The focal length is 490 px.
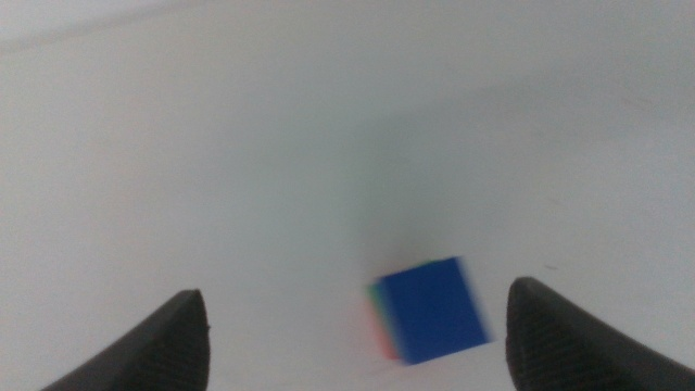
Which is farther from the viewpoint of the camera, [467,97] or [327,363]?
[467,97]

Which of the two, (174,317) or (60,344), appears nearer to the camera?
(174,317)

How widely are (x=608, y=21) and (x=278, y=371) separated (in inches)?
18.46

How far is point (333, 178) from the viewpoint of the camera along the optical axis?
0.449 meters

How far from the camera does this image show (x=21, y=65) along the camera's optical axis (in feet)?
1.525

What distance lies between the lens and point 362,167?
0.453 meters

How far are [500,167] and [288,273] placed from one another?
0.711ft

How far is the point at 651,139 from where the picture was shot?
470mm

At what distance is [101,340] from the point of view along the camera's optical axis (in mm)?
406

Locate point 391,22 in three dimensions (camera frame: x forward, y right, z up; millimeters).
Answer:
(495, 45, 173)

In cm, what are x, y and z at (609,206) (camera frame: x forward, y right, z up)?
(45.0, 23.9, -1.1)

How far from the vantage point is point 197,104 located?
0.464 metres

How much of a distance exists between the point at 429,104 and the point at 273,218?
0.185 metres

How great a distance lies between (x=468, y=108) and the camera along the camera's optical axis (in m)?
0.475

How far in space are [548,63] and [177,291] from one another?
0.411 m

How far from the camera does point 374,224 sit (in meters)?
0.439

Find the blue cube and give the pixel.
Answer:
[436, 311]

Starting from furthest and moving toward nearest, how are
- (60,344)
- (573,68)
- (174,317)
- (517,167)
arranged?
(573,68) > (517,167) > (60,344) > (174,317)
